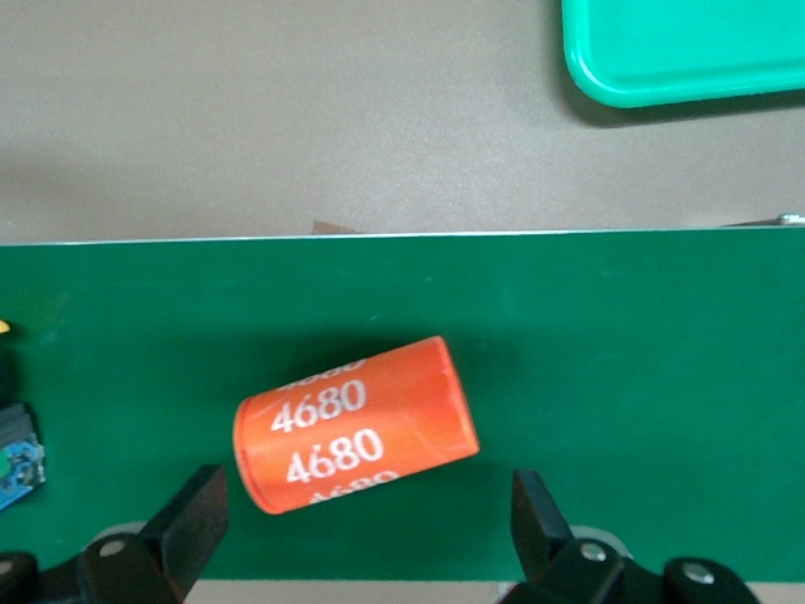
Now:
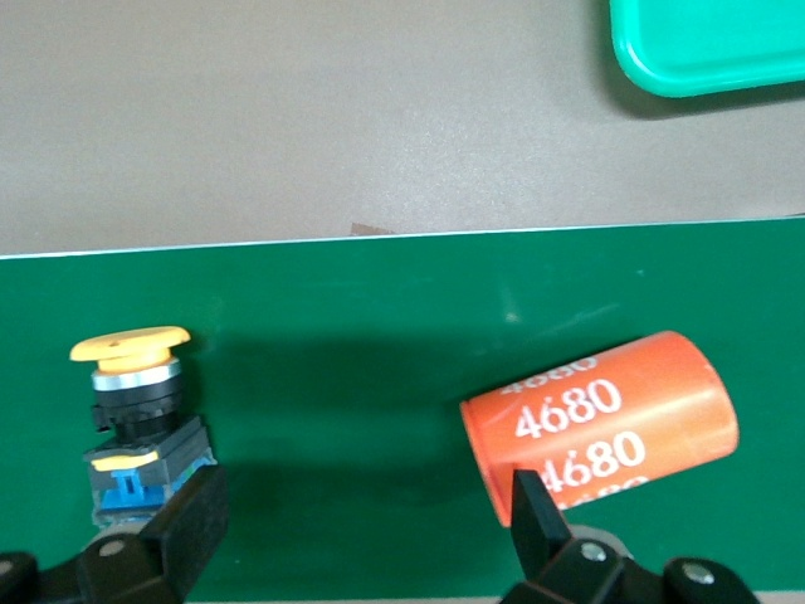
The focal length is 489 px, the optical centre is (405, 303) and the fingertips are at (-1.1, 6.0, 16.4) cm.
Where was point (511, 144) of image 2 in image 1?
[469, 147]
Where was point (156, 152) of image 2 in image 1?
[125, 147]
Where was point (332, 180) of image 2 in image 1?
[296, 179]
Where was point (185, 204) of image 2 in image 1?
[153, 198]
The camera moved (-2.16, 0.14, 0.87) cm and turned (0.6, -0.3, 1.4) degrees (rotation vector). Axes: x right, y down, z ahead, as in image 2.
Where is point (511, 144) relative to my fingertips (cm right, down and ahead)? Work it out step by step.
Match in image 1: (469, 147)
Lens distortion: small
With the camera's turn undone = (469, 147) rotated by (-0.6, 0.3, -1.4) degrees = (468, 151)
Disparity in x = 468 - 511 = -43 px
Pixels from centre = 468 - 405 = 63 px
Depth = (focal length × move right - pixels from centre × move ahead) / disparity = (489 × (-2.16) - 63 × 0.87) / (-43) = (-1056.24 - 54.81) / (-43) = -1111.05 / (-43) = 25.8 cm
Right of the camera = (x - centre x) × depth / focal length = (511 - 405) × 25.8 / 489 = 5.6 cm
Down from the camera = (y - centre y) × depth / focal length = (144 - 303) × 25.8 / 489 = -8.4 cm
From the fingertips = (right, down, depth) - fingertips = (5.6, -8.4, 25.8) - (-1.1, 6.0, 16.4) = (6.7, -14.4, 9.4) cm
Would closing now pinch that exact spot? no
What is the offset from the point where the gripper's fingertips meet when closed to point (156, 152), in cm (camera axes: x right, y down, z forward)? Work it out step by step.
Match in image 1: (125, 147)
Lens distortion: small
With the camera's turn undone = (125, 147) rotated by (-0.6, 0.3, -1.4) degrees = (126, 160)
Disparity in x = 126 - 156 = -30 px
Pixels from centre = 126 - 405 = -279 px
Depth = (focal length × move right - pixels from centre × move ahead) / disparity = (489 × (-2.16) - (-279) × 0.87) / (-30) = (-1056.24 - (-242.73)) / (-30) = -813.51 / (-30) = 27.1 cm
Right of the camera ≈ -13.9 cm
Down from the camera ≈ -8.5 cm
From the fingertips = (right, down, depth) - fingertips = (-13.9, -8.5, 27.1) - (-1.1, 6.0, 16.4) = (-12.8, -14.5, 10.7) cm
Would closing now pinch that exact spot? no
